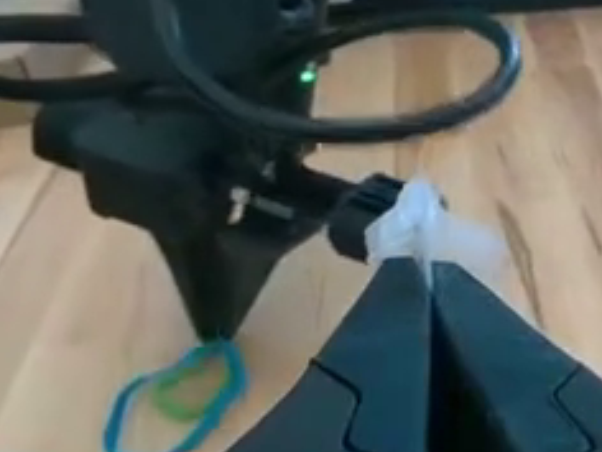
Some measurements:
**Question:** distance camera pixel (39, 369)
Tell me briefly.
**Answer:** Estimated at 40.4 cm.

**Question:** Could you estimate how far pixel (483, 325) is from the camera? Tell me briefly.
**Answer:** Pixel (483, 325) sits about 8.2 cm away.

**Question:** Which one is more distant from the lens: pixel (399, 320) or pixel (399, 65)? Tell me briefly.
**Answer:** The farther one is pixel (399, 65).

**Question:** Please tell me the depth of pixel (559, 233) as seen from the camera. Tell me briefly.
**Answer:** About 42.3 cm.

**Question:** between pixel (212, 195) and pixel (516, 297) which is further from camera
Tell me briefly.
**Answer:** Pixel (516, 297) is the more distant one.

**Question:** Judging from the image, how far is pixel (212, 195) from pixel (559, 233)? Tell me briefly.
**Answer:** roughly 20.7 cm

